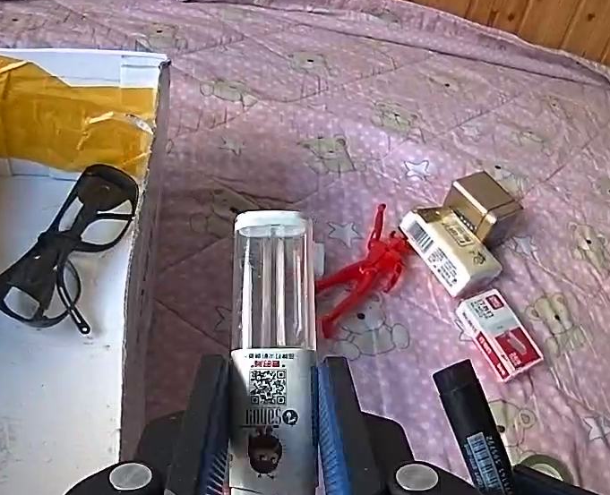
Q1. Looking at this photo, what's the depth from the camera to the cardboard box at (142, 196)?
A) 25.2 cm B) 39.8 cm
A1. A

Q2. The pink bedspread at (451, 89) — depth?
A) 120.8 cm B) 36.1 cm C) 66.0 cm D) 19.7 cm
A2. C

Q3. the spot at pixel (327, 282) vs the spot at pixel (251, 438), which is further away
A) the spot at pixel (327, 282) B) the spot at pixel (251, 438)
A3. A

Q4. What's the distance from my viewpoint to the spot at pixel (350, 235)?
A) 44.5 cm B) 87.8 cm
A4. A

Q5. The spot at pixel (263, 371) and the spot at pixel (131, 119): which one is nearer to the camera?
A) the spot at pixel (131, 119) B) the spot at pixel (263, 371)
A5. B

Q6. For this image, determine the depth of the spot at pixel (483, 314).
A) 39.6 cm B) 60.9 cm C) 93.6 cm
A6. A

